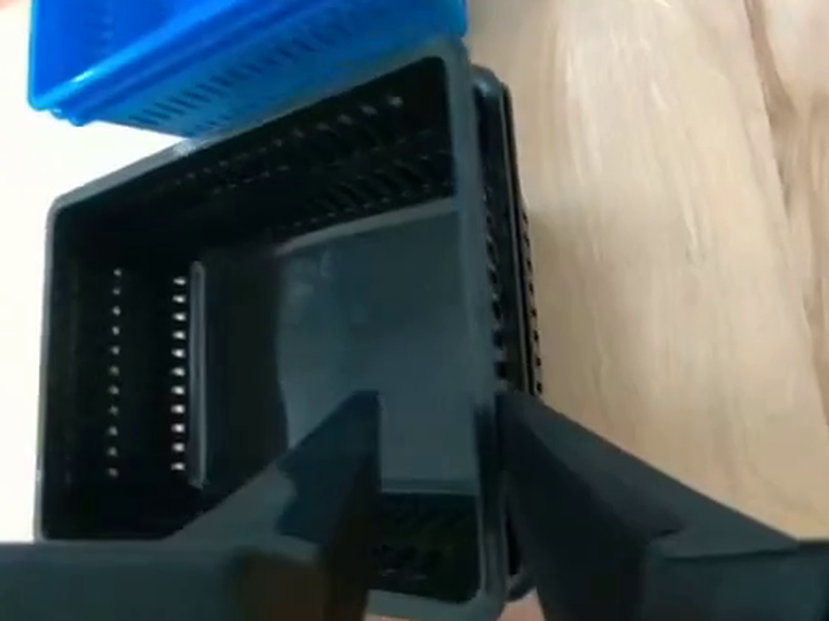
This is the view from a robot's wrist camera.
Prompt: Gripper needs to go left or right to reach the top black basket at (269,351)?
Response: left

